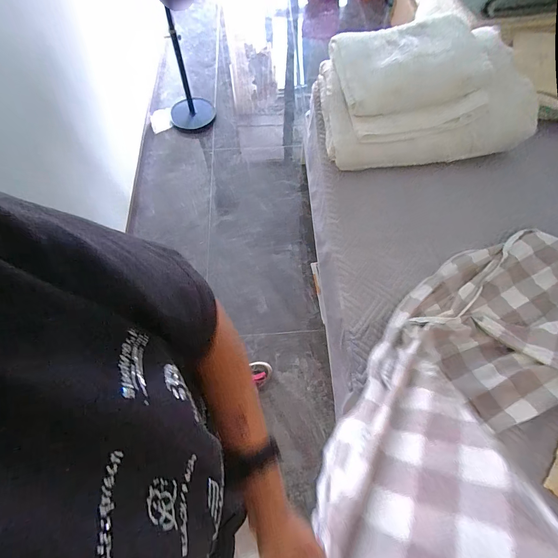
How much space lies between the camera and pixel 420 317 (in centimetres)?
83.4

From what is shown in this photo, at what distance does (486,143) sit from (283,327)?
107.0 cm

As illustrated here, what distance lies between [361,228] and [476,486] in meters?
0.75

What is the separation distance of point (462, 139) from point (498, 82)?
171 mm

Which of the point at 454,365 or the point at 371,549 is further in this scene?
the point at 454,365

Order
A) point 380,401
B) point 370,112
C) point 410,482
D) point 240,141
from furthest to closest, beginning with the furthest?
point 240,141 → point 370,112 → point 380,401 → point 410,482

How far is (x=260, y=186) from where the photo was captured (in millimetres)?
1858

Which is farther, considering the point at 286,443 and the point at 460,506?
the point at 286,443

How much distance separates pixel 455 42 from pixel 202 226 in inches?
52.55

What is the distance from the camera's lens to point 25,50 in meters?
0.92

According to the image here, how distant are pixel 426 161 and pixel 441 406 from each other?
841 millimetres

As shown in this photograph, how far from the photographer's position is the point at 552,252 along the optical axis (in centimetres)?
91.0

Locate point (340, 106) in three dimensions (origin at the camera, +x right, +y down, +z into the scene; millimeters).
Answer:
(213, -596, 1035)

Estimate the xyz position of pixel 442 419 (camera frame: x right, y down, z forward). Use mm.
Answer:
(305, 264, 560)

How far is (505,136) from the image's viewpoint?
1.00m

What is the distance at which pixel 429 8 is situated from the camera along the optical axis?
1442 millimetres

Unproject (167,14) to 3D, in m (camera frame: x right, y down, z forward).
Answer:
(-0.604, -1.431, 1.632)

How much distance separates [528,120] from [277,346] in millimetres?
1257

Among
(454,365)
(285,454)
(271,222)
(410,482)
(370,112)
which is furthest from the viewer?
(271,222)

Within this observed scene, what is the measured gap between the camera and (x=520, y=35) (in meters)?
1.12

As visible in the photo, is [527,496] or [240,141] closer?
[527,496]

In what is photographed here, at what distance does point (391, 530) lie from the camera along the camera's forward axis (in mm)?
416

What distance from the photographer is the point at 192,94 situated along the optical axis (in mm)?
2289
